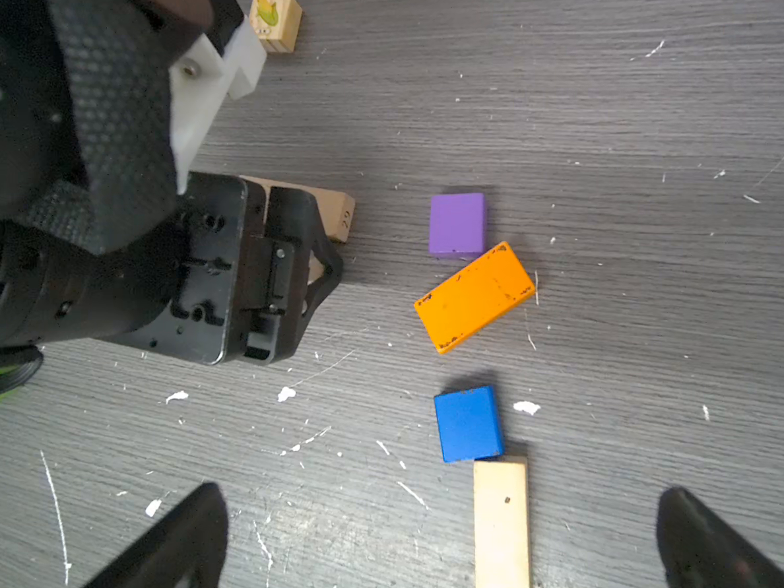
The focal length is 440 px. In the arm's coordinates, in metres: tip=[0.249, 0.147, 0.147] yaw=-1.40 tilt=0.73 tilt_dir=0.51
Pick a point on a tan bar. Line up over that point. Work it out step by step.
Tan bar: at (502, 547)
Spot straight below the gripper: (520, 422)
Error right in the picture ≈ -0.010 m
Error up in the picture ≈ -0.050 m
Picture right, in the arm's axes = (cos(yaw), sin(yaw)) = (cos(-1.40), sin(-1.40)) = (0.170, -0.985)
Picture up, in the arm's axes = (-sin(yaw), cos(yaw)) = (0.985, 0.170)
Move = error right * picture right + error up * picture up = -0.010 * (0.170, -0.985) + (-0.050) * (0.985, 0.170) = (-0.051, 0.001) m
Target = tip + move = (0.249, 0.147) + (-0.051, 0.001) = (0.198, 0.148) m
Length of the move = sqrt((-0.051)^2 + 0.001^2) = 0.051 m
Lined up already (within 0.02 m)? 0.051 >= 0.02, so no
